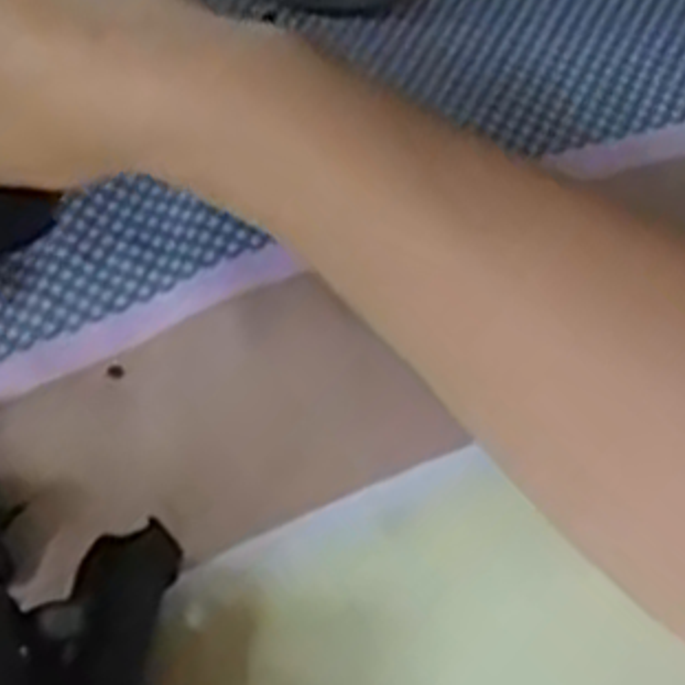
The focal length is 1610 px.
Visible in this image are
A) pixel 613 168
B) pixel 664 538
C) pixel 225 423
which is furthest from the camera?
pixel 613 168

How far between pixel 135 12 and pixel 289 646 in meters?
0.156

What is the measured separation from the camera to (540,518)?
37.1cm

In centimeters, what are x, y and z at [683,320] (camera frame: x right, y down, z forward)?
(7.3, -0.5, 34.0)

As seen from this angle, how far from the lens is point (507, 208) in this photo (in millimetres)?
360

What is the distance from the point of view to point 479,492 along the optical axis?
376 millimetres

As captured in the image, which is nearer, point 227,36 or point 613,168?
point 227,36

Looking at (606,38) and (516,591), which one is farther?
(606,38)

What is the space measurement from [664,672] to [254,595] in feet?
0.310

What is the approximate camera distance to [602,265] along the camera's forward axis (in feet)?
1.143

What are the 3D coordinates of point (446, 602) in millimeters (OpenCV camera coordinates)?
(24, 60, 372)

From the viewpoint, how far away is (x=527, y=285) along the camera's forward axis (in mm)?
355

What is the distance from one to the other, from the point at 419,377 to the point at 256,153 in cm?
6.5

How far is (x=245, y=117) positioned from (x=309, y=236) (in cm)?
3.1

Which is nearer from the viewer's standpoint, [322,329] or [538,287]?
[538,287]

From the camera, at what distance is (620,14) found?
0.509 m

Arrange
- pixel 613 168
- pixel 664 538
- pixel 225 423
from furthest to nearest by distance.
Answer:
pixel 613 168 → pixel 225 423 → pixel 664 538

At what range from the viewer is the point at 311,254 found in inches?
14.96

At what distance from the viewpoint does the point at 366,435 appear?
1.268 ft

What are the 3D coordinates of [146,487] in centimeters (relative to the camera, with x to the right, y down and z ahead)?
(-4.7, 3.5, 39.1)

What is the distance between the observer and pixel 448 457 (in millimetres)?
379

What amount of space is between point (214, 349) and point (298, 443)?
0.043 metres
